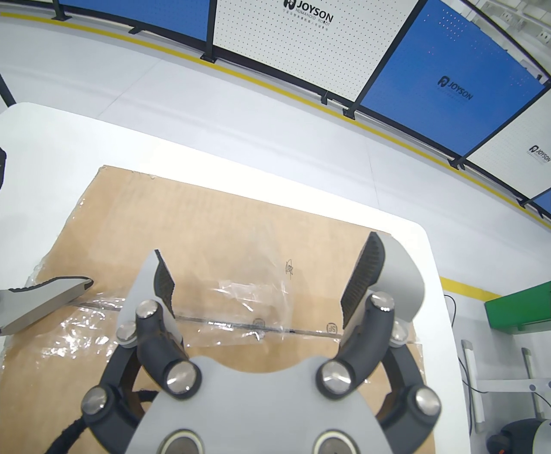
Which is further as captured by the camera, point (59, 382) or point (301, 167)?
point (301, 167)

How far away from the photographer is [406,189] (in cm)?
178.2

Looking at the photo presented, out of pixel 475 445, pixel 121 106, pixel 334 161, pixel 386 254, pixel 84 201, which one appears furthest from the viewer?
pixel 334 161

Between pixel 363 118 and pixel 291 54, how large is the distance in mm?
1001

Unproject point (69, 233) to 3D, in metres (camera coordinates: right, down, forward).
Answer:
(-0.149, 0.001, 0.150)

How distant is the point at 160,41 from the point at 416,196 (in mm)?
2764

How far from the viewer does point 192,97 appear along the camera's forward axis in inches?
60.16

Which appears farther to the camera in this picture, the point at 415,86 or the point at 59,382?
the point at 415,86

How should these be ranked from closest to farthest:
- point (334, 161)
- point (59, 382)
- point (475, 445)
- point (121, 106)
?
point (59, 382) < point (475, 445) < point (121, 106) < point (334, 161)

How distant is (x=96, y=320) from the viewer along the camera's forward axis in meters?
0.132

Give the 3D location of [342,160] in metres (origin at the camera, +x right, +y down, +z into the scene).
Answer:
(0.606, -0.583, 1.700)

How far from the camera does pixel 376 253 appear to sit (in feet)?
0.287

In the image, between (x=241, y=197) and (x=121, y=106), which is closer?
(x=241, y=197)

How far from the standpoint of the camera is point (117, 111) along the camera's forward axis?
1.256 m

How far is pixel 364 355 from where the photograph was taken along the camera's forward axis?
2.52 inches

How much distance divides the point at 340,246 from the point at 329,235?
1.5 cm

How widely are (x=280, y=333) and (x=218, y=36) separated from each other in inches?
99.24

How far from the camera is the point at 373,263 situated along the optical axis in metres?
0.087

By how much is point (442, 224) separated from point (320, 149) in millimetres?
1218

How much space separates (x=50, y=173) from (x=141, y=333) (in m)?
0.438

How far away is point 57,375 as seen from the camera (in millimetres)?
113

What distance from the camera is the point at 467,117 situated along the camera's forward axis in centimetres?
193.0

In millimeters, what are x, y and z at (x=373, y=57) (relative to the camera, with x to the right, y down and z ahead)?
(928, -1551, 1715)
